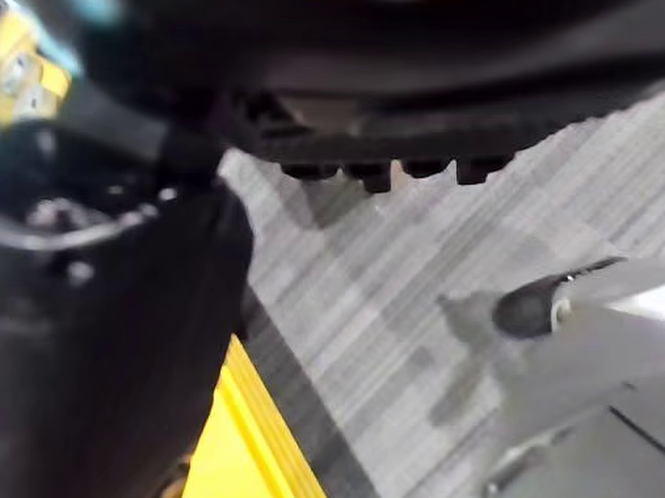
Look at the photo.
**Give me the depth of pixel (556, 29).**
4.5 centimetres

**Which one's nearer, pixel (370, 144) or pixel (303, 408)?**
pixel (370, 144)

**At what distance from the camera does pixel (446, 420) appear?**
62.2 centimetres

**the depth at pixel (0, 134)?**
4.8 centimetres

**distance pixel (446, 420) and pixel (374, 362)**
14.6 centimetres

